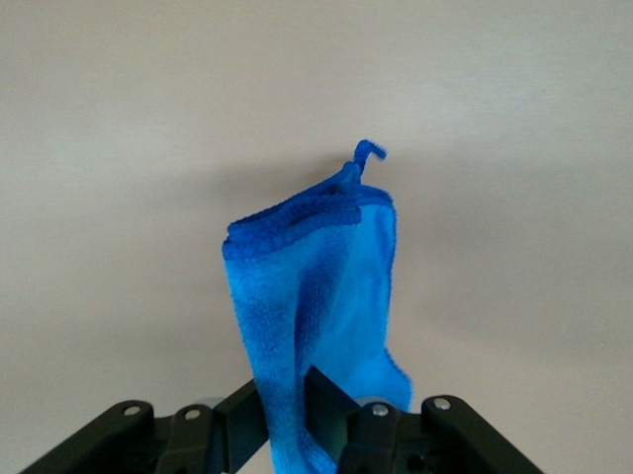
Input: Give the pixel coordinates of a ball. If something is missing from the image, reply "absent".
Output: absent
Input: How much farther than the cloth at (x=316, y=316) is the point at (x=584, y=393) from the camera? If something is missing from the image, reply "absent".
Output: 18.0 centimetres
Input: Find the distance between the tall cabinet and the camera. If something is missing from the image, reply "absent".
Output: absent
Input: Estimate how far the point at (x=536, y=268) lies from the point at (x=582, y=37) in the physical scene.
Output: 16.8 centimetres
